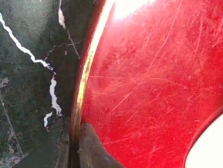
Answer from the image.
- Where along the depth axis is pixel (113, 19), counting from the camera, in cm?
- Somewhere near 12.8 centimetres.
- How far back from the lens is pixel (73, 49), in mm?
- Roughly 133 millimetres.
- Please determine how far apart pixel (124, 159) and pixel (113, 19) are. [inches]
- About 2.8 inches.
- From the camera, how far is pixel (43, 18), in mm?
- 122 millimetres from the camera.
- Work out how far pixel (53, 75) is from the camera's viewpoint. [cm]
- Estimated at 13.5 centimetres.
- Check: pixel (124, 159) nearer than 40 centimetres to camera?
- yep
